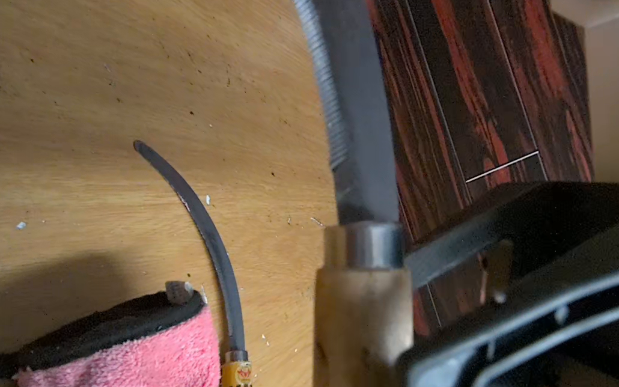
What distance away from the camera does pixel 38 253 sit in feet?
0.757

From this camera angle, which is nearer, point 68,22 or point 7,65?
point 7,65

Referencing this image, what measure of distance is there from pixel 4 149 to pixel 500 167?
578mm

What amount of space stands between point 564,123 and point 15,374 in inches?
25.33

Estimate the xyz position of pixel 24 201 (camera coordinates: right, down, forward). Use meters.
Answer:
(-0.150, 0.007, 0.237)

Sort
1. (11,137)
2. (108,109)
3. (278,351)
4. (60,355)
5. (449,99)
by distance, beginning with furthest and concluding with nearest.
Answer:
(449,99) > (278,351) > (108,109) > (11,137) > (60,355)

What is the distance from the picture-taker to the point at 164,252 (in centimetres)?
29.5

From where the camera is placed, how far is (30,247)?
0.228m

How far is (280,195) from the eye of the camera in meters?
0.444

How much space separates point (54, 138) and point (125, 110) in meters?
0.062

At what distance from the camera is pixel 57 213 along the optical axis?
0.813ft

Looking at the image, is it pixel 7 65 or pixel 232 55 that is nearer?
pixel 7 65

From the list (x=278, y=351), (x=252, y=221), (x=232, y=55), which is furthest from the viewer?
(x=232, y=55)

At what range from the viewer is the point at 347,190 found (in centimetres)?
7.4

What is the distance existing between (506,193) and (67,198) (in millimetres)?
242

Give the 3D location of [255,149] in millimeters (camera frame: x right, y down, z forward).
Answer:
(-52, -38, 438)

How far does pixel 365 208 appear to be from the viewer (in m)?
0.073

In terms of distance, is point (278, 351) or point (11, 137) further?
point (278, 351)

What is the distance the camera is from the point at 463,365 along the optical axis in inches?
2.62

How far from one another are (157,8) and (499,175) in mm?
482

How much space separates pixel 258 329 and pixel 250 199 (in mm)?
118

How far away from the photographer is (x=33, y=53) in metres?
0.278

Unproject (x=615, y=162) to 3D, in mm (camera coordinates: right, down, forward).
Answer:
(92, -9, 115)
